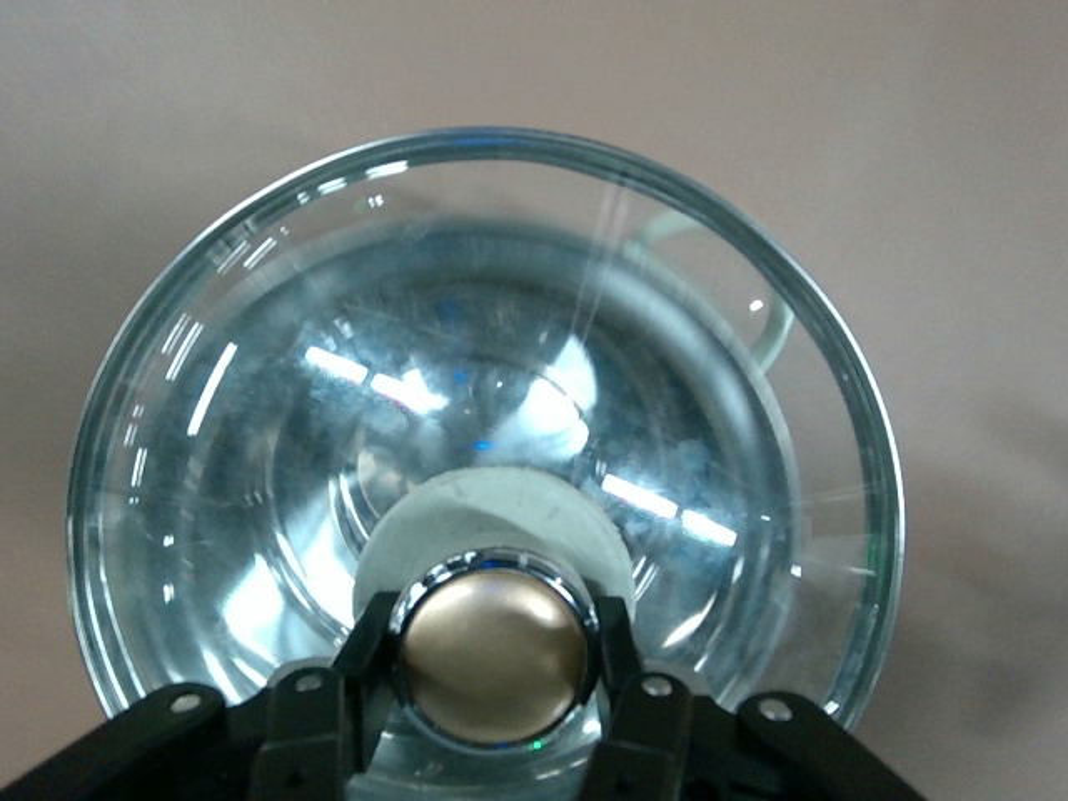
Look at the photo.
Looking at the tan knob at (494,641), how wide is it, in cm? Around 4.2 centimetres.
